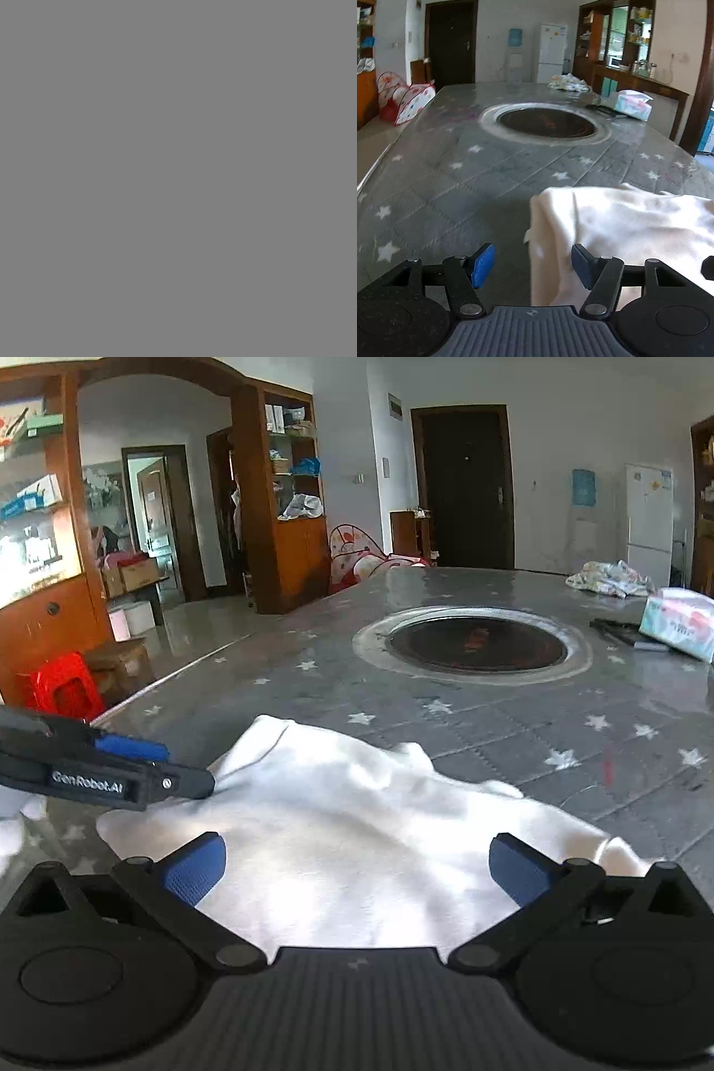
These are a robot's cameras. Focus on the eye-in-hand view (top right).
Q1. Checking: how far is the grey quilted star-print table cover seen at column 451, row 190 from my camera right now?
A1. 253 mm

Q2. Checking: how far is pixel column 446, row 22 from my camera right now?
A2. 3143 mm

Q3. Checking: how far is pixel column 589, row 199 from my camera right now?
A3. 210 mm

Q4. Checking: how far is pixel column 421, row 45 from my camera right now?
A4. 3079 mm

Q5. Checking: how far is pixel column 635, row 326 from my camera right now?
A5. 44 mm

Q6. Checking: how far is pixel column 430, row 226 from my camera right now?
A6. 199 mm

